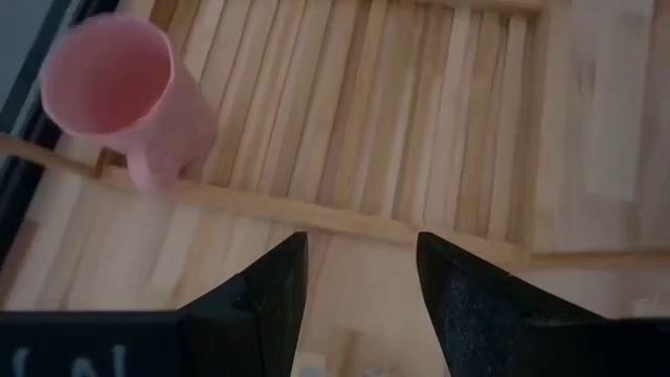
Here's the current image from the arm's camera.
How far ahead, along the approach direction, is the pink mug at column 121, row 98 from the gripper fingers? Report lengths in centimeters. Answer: 17
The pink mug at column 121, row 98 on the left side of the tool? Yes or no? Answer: Yes.
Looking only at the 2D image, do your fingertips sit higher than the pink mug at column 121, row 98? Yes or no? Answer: No.
